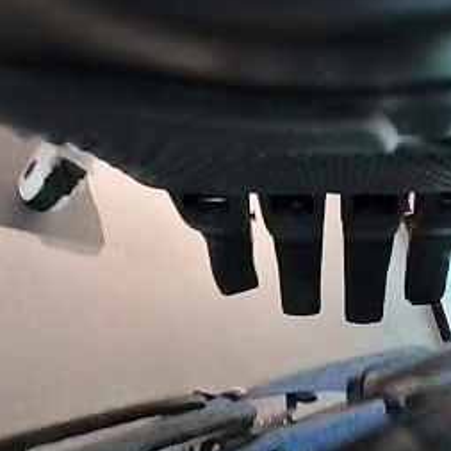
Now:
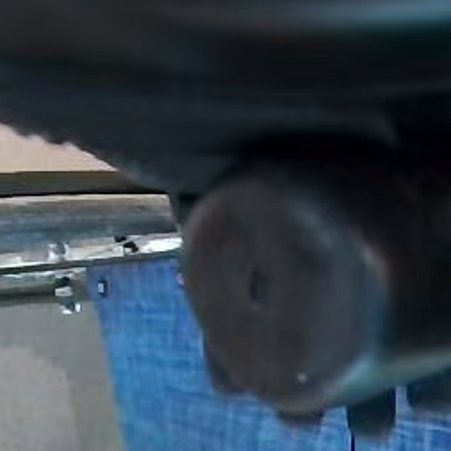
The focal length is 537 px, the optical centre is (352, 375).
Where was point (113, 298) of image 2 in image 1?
out of view
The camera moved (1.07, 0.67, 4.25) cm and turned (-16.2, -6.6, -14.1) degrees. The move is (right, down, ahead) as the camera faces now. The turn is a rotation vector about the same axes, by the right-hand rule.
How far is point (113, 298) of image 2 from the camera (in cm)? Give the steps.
In image 1: out of view, so can't triangulate
Depth by eye ≈ 31.9 cm
